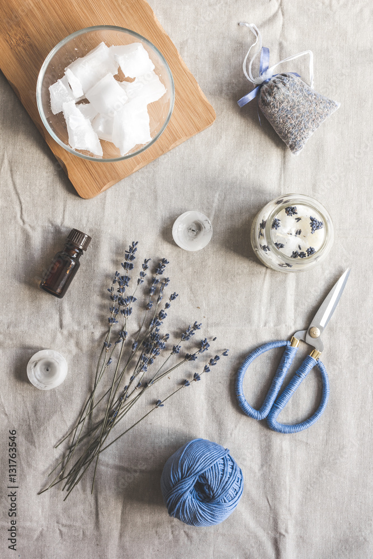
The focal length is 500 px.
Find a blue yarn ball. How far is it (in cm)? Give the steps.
Pixel: (202, 483)
Edges: (198, 525), (204, 439)
Apparent size = sqrt((204 - 198)**2 + (525 - 439)**2) = 86 px
Real size ~ 7.8 cm
Distance from the camera = focal length * real size / apparent size = 500 * 7.8 / 86 = 45.3 cm
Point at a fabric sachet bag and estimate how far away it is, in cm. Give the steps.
Pixel: (287, 98)
Edges: (240, 23), (311, 134)
Apparent size = sqrt((311 - 240)**2 + (134 - 23)**2) = 132 px
Real size ~ 12.4 cm
Distance from the camera = focal length * real size / apparent size = 500 * 12.4 / 132 = 47.0 cm
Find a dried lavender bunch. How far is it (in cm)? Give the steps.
Pixel: (127, 369)
Edges: (66, 496), (167, 261)
Apparent size = sqrt((167 - 66)**2 + (496 - 261)**2) = 256 px
Real size ~ 25.1 cm
Distance from the camera = focal length * real size / apparent size = 500 * 25.1 / 256 = 49.0 cm
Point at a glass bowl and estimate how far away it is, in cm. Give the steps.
Pixel: (79, 51)
Edges: (42, 66), (171, 111)
Apparent size = sqrt((171 - 42)**2 + (111 - 66)**2) = 137 px
Real size ~ 12.1 cm
Distance from the camera = focal length * real size / apparent size = 500 * 12.1 / 137 = 44.2 cm
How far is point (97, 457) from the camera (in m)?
0.482
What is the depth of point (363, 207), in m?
0.501
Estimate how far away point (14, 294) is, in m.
0.491
